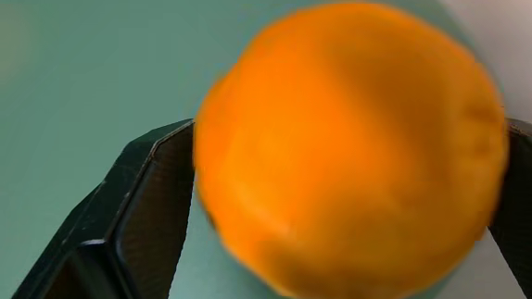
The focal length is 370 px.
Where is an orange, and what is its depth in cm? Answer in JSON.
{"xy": [351, 154], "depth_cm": 6.1}
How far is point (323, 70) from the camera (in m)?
0.065
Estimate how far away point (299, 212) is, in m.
0.060
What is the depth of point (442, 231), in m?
0.062
